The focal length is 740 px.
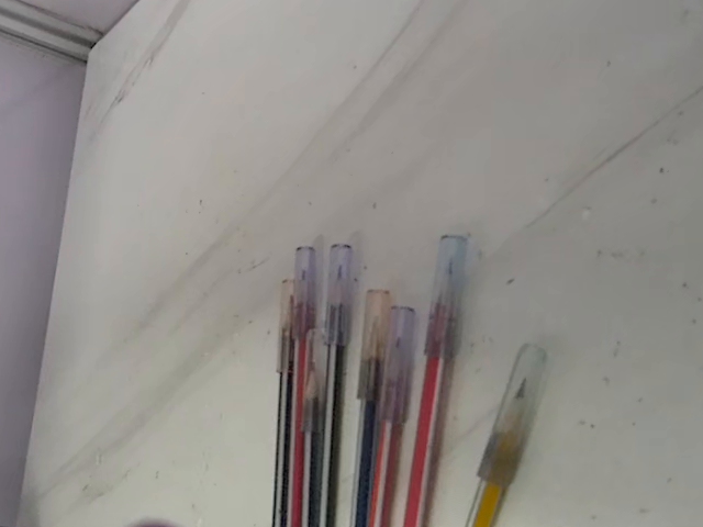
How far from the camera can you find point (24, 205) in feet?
2.450

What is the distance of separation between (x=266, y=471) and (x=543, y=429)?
0.516 feet

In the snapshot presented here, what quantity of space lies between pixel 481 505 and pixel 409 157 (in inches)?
5.85

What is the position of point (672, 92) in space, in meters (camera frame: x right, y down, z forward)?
(0.094, -0.050, 0.288)

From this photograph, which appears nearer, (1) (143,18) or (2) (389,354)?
(2) (389,354)

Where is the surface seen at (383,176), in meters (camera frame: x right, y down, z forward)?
(0.011, -0.038, 0.379)

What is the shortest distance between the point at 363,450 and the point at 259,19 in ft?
0.940

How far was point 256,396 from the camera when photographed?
0.418 meters

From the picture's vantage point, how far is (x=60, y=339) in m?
0.671

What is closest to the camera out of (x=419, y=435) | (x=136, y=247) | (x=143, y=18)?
(x=419, y=435)

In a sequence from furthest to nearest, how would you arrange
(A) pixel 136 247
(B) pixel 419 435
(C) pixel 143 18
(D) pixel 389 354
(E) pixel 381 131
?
(C) pixel 143 18
(A) pixel 136 247
(E) pixel 381 131
(D) pixel 389 354
(B) pixel 419 435

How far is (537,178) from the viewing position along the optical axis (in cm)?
31.7

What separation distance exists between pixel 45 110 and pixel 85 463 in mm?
397

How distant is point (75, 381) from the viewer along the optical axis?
620mm

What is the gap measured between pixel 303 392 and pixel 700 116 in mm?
187

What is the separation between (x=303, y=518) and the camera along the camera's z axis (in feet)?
1.179

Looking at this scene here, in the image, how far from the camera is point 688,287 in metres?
0.269

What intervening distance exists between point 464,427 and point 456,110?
4.99 inches

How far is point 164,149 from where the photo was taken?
0.574 meters

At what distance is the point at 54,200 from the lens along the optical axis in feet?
2.519

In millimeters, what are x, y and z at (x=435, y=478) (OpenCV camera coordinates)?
(29, 80, 319)

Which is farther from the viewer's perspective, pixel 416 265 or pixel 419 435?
pixel 416 265
